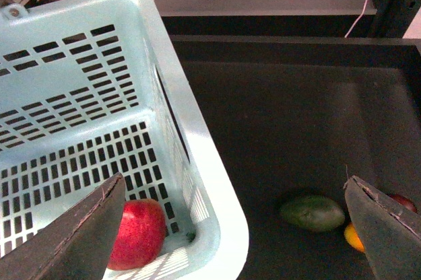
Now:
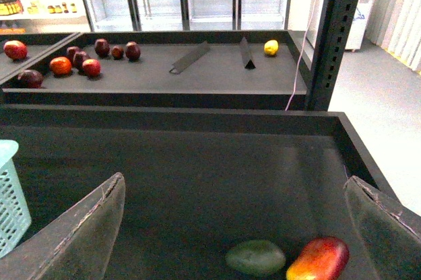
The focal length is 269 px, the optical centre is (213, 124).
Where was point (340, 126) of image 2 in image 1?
[417, 58]
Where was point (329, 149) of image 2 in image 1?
[396, 85]
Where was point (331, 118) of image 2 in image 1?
[406, 47]
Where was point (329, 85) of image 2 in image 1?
[415, 4]
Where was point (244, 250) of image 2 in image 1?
[301, 207]
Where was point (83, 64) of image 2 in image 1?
out of view
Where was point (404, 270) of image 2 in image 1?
on the gripper
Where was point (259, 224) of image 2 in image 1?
[315, 175]
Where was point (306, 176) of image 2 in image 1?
[369, 119]
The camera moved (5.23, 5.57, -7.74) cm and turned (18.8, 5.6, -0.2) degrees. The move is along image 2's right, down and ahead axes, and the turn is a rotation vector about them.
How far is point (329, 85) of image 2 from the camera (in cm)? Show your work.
In image 1: (415, 4)
Lens distortion: small
Corrected for the turn = (415, 4) rotated by (-18.8, -5.6, 0.2) degrees = (363, 104)
Disparity in x = 363 - 329 = 34 px
Pixels from centre = 363 - 213 = 150 px
Depth = (focal length * move right - pixels from centre * move ahead) / disparity = (269 * 5.23 - 150 * (-7.74)) / 34 = (1406.87 - (-1161)) / 34 = 2567.87 / 34 = 75.5 cm
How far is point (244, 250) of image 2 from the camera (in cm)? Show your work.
In image 1: (301, 207)
Lens distortion: small
Corrected for the turn = (301, 207) rotated by (-18.8, -5.6, 0.2) degrees = (285, 315)
Disparity in y = 315 - 250 = 65 px
Pixels from centre = 315 - 124 = 191 px
Depth = (focal length * move down - pixels from centre * move ahead) / disparity = (269 * 5.57 - 191 * (-7.74)) / 65 = (1498.33 - (-1478.34)) / 65 = 2976.67 / 65 = 45.8 cm
